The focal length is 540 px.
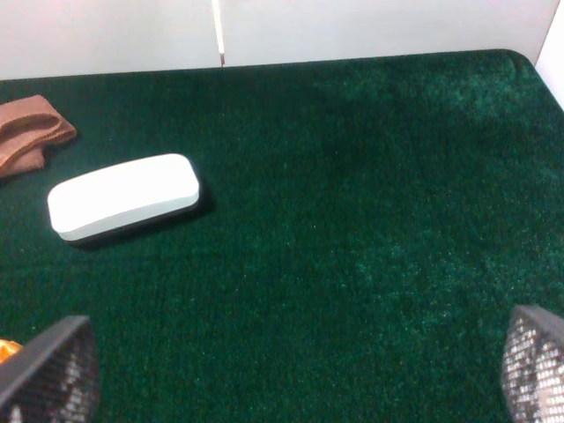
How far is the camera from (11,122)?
55.2 centimetres

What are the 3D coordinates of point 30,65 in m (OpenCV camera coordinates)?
(-0.316, -0.183, 0.676)

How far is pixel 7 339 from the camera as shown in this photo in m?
0.419

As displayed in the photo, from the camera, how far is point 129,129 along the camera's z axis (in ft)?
1.926

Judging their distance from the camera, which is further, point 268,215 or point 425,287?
point 268,215

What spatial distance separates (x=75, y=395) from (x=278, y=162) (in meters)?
0.457

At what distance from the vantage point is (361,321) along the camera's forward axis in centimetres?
42.6

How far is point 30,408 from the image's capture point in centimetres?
8.8

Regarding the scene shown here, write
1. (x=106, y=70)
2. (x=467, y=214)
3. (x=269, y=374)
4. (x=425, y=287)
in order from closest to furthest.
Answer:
(x=269, y=374), (x=425, y=287), (x=467, y=214), (x=106, y=70)

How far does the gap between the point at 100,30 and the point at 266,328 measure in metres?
0.437

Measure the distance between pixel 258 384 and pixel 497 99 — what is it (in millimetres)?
427

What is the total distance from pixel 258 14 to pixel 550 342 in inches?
24.26

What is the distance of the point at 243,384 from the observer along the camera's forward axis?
0.393 meters

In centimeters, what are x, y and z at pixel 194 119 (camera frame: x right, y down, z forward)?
(-10.0, -10.3, 59.7)

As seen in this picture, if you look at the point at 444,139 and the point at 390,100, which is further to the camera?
the point at 390,100

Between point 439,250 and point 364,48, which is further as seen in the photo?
point 364,48

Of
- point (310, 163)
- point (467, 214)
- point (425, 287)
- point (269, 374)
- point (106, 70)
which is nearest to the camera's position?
point (269, 374)

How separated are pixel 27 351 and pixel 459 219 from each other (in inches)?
17.75

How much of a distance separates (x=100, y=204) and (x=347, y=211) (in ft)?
0.732

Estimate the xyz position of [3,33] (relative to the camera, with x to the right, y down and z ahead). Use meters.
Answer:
(-0.335, -0.213, 0.645)

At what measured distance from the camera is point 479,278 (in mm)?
452

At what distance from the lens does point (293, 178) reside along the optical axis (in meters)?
0.534

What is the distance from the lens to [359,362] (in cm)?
40.3
